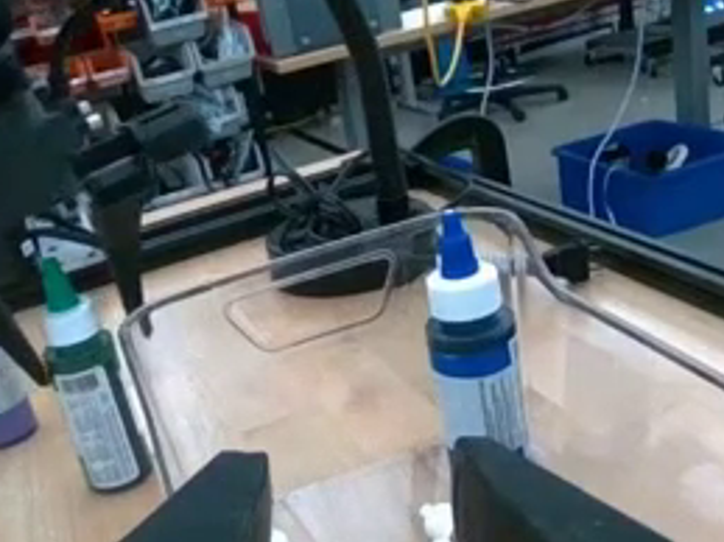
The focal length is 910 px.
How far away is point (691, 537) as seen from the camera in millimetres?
327

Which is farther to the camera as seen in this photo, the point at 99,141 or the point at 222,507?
the point at 99,141

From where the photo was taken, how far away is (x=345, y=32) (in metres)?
0.61

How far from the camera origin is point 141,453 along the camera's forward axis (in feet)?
1.45

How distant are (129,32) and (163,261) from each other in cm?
165.7

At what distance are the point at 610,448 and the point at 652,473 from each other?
2.4 centimetres

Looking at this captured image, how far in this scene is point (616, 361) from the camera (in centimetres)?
45.4

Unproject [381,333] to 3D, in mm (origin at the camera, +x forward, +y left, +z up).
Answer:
(537, -10, -37)

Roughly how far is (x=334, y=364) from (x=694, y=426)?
0.633 ft

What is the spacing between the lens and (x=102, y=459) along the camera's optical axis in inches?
16.82

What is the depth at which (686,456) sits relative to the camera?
14.71 inches

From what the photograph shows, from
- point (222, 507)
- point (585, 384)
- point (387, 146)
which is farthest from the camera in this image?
point (387, 146)

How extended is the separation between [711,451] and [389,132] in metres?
0.34

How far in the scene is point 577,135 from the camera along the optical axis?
329.1 cm

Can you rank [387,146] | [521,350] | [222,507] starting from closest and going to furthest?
[222,507] < [521,350] < [387,146]

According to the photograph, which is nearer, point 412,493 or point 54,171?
point 54,171

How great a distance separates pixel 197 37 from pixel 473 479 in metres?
2.31

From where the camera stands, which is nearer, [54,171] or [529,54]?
[54,171]

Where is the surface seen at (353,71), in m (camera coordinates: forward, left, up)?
(0.623, 0.007, 0.134)

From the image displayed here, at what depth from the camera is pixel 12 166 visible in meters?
0.34

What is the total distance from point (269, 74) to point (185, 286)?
70.84 inches

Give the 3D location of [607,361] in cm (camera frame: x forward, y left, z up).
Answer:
(45.5, -11.9, -4.5)

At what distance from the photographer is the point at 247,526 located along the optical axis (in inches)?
3.08
